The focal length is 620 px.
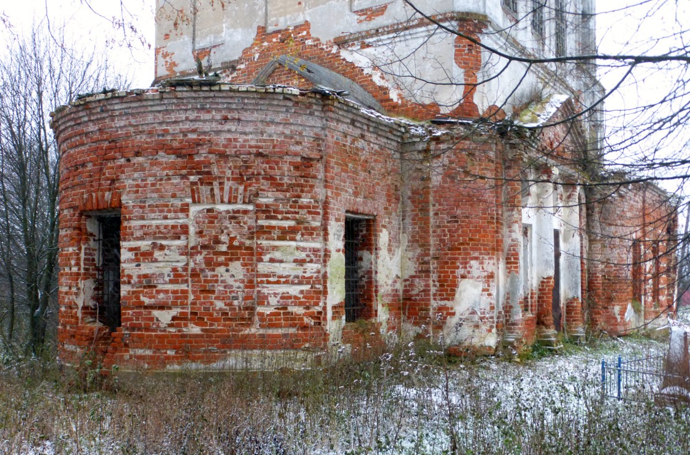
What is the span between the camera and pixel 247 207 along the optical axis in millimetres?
7816

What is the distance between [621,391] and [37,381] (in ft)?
25.0

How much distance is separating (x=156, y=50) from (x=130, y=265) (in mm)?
8844

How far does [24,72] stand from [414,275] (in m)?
9.23

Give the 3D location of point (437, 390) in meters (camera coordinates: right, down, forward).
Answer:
(1.13, 1.99, 7.56)

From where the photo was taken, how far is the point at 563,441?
16.8ft

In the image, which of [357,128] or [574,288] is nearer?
[357,128]

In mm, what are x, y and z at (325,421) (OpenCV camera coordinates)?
(-177, 1801, 5762)

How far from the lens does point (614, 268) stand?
15203 mm

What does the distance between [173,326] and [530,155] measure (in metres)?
6.78

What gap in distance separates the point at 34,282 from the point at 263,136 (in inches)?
283

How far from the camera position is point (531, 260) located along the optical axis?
11469 millimetres

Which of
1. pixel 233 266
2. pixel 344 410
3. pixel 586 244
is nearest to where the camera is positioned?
pixel 344 410

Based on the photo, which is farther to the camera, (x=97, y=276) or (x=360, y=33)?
(x=360, y=33)

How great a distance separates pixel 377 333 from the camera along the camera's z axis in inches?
362

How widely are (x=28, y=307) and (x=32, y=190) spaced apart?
2647 mm

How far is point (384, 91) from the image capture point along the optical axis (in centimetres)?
1150

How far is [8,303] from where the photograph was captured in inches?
541

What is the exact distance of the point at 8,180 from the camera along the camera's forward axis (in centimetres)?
1291

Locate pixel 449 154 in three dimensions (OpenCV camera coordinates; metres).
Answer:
(1.70, -1.18, 10.05)

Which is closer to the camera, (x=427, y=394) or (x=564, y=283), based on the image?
(x=427, y=394)

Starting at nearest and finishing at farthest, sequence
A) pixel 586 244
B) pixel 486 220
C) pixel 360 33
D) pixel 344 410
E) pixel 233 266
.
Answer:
pixel 344 410, pixel 233 266, pixel 486 220, pixel 360 33, pixel 586 244

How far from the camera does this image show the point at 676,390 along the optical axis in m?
7.23
